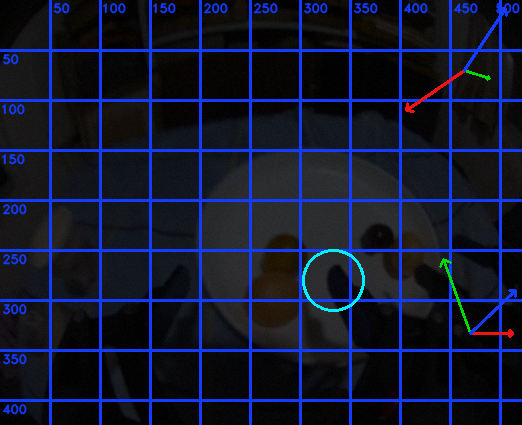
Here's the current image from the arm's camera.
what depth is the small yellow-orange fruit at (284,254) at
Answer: around 15.6 cm
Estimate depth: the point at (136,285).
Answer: around 17.5 cm
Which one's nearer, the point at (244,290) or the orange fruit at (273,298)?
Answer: the orange fruit at (273,298)
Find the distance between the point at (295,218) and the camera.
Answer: around 22.1 cm
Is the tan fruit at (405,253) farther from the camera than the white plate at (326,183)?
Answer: no
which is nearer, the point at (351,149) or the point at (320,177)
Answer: the point at (320,177)
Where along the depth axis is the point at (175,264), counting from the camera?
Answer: around 19.3 cm
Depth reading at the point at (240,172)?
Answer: around 23.4 cm
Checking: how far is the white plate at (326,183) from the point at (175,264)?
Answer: around 20.8 cm
